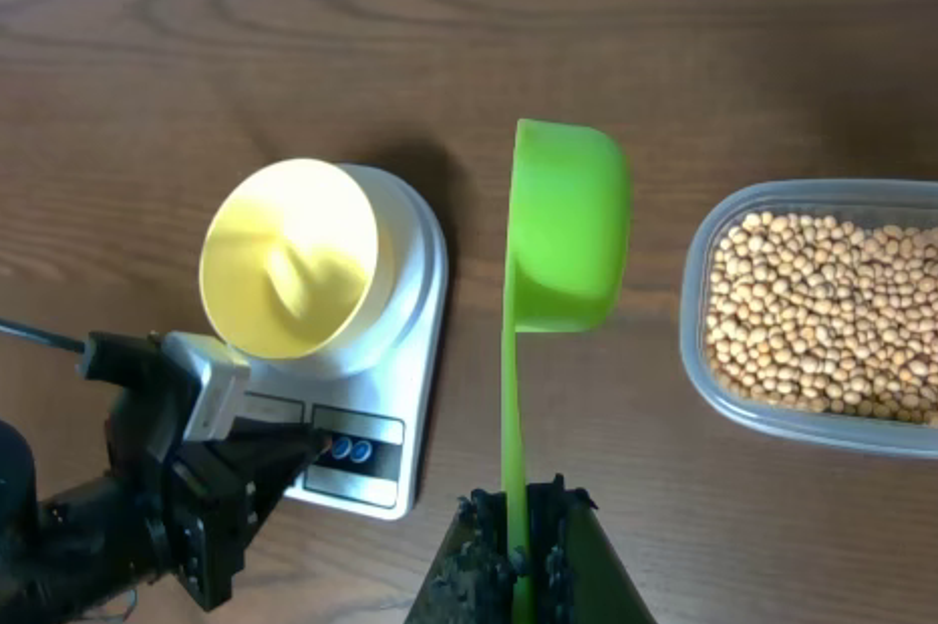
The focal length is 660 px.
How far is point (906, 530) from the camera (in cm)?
32.8
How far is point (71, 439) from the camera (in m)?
0.508
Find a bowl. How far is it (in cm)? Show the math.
Location: (918, 204)
Endpoints: (878, 451), (897, 182)
Span in the image = √((897 - 878)² + (451 - 182)²) = 270 px
Real span ≈ 12.1 cm
Distance from the camera = focal length · real span / span in the image = 660 · 12.1 / 270 = 29.6 cm
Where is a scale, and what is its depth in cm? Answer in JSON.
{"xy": [351, 391], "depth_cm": 41.3}
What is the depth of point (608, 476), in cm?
37.8
